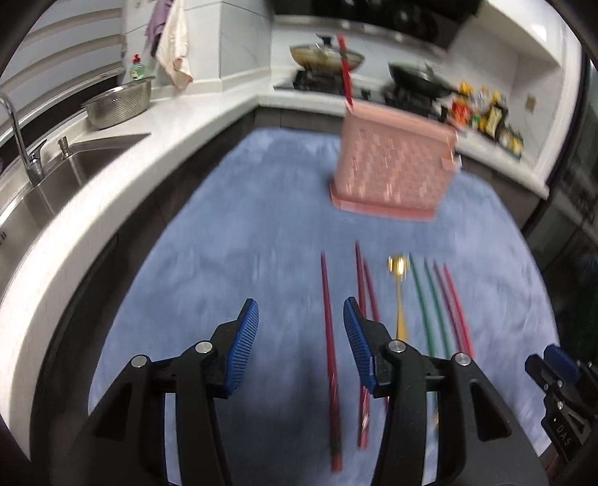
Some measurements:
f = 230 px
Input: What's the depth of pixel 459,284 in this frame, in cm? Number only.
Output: 26.0
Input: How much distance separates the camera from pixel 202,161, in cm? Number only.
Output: 45.0
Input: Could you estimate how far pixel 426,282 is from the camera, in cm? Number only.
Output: 26.0
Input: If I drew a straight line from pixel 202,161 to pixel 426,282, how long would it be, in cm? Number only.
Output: 47.9
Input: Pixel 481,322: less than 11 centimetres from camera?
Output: No
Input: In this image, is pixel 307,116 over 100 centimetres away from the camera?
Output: No
